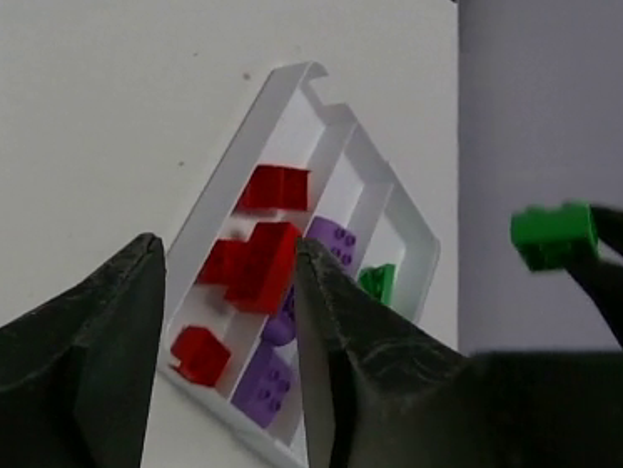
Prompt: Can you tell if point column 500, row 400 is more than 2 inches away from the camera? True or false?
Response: False

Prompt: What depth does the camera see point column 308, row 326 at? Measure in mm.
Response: Looks like 116 millimetres.

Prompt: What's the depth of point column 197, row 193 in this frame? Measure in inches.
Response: The camera is 18.4 inches from point column 197, row 193.

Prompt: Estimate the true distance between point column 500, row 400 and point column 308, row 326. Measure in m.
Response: Approximately 0.079 metres.

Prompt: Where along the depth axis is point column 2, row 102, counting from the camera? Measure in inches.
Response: Roughly 13.6 inches.

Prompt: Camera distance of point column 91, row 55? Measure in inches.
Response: I'd say 15.4 inches.

